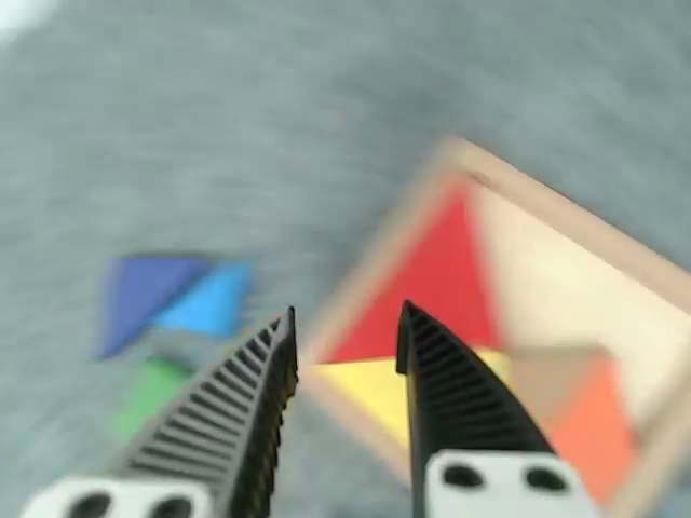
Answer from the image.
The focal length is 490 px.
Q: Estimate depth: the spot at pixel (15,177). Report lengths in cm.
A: It's roughly 26.0 centimetres from the lens.
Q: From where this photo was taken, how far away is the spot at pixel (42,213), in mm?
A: Estimated at 250 millimetres.
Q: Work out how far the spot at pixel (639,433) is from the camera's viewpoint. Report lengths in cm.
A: The depth is 16.5 centimetres.
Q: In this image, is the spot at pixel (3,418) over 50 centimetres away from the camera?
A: No.
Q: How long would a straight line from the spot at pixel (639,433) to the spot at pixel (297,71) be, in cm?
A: They're about 20.4 centimetres apart.
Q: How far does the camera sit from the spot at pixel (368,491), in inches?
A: It's 7.3 inches away.
